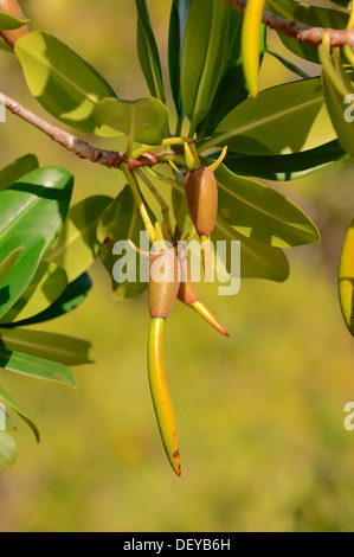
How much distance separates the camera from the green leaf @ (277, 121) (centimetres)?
49.6 cm

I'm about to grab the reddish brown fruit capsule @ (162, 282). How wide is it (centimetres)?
1.3 cm

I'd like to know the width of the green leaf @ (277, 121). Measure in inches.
1.2 in

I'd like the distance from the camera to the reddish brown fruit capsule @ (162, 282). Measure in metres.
0.459 m

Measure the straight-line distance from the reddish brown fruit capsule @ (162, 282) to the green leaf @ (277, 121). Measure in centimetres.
10.1 cm

